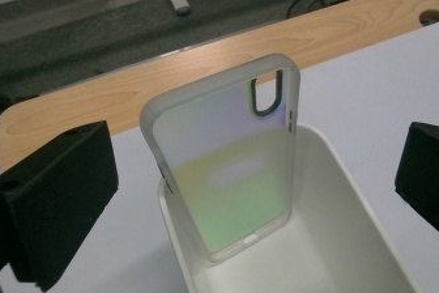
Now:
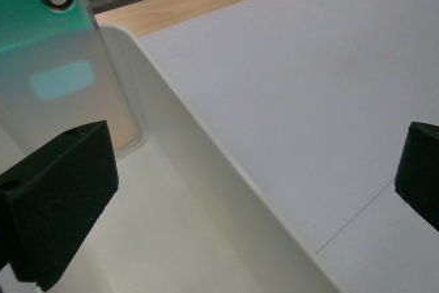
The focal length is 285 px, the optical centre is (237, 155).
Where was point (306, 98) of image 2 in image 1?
out of view
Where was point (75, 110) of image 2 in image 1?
[239, 197]
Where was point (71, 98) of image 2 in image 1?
[240, 188]
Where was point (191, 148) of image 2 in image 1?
[378, 289]
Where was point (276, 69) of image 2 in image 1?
hidden
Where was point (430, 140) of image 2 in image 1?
on the gripper
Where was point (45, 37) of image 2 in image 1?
[240, 140]
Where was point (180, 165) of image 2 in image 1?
[335, 267]
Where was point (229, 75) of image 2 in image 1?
[381, 139]
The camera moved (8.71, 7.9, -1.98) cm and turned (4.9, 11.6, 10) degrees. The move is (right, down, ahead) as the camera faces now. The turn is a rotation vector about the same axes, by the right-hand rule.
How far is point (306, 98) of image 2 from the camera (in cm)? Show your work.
Match in image 1: out of view, so can't triangulate
Depth by eye ≈ 30.5 cm
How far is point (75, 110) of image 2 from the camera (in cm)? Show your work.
Match in image 1: (239, 197)
Lens distortion: small
Corrected for the turn = (239, 197) rotated by (-4.9, -11.6, -10) degrees = (190, 227)
Parallax in y = 227 − 110 = 117 px
Pixels from centre = 227 − 155 = 72 px
Depth = (focal length × move down − pixels from centre × move ahead) ÷ parallax = (285 × 7.9 − 72 × (-1.98)) ÷ 117 = (2251.5 − (-142.56)) ÷ 117 = 2394.06 ÷ 117 = 20.5 cm
